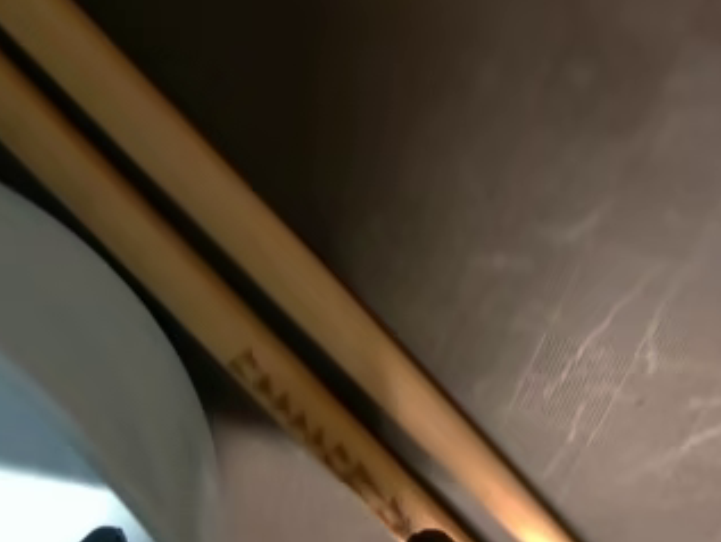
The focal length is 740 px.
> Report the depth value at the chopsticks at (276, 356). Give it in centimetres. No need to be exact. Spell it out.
nine centimetres
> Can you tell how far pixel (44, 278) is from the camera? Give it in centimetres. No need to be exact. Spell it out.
seven centimetres
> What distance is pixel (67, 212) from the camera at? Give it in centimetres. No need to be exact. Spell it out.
eight centimetres
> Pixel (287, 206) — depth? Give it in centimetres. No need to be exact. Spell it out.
nine centimetres
